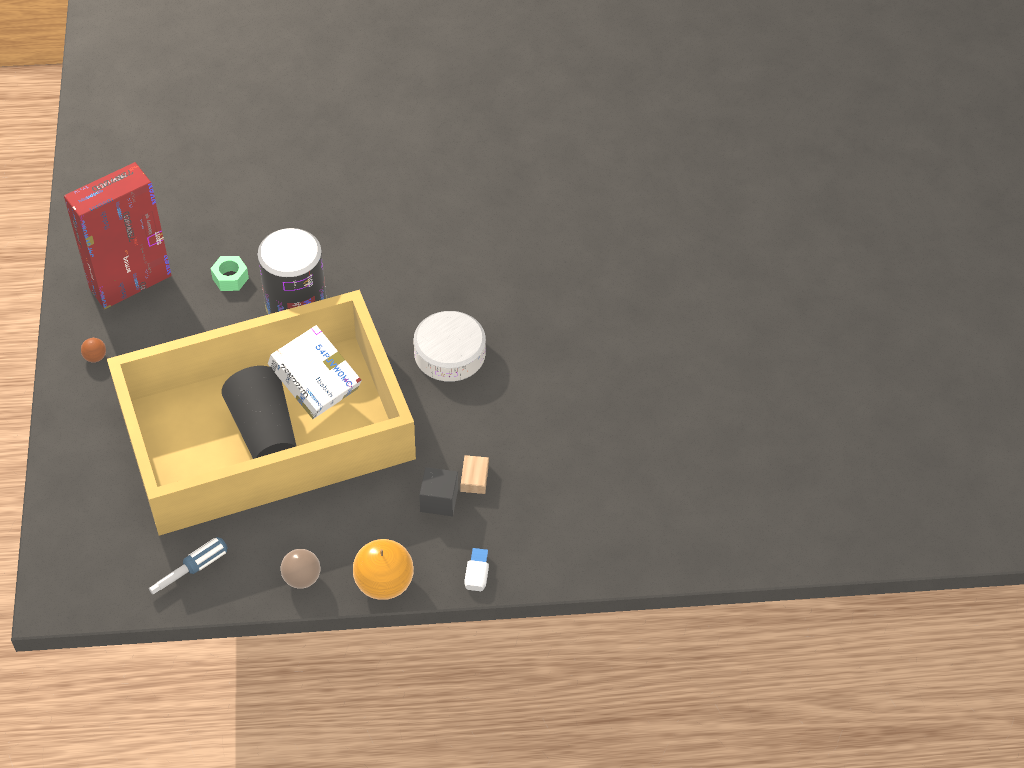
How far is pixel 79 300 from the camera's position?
2158 mm

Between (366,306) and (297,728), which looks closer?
(366,306)

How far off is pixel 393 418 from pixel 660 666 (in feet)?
2.848

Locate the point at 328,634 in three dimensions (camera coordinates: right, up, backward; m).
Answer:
(-0.278, -0.379, -2.687)

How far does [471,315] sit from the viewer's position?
2156 mm

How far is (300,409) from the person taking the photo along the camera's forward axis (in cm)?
206.6

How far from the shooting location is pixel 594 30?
2453 mm

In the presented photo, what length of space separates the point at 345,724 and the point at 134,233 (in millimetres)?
872

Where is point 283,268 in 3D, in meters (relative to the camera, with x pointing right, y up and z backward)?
(-0.264, 0.133, -2.051)

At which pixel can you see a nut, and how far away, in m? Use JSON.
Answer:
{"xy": [228, 266], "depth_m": 2.182}

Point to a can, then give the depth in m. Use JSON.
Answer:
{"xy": [291, 269], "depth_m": 2.051}

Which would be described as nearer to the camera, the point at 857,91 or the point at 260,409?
the point at 260,409

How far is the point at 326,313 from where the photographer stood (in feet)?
6.799

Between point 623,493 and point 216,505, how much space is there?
45.5cm

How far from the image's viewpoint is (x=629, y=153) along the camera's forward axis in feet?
7.605

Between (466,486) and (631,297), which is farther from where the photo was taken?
(631,297)

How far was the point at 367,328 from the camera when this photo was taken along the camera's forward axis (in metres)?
2.046

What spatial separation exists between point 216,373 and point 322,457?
0.208 m

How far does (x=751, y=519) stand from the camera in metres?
1.992
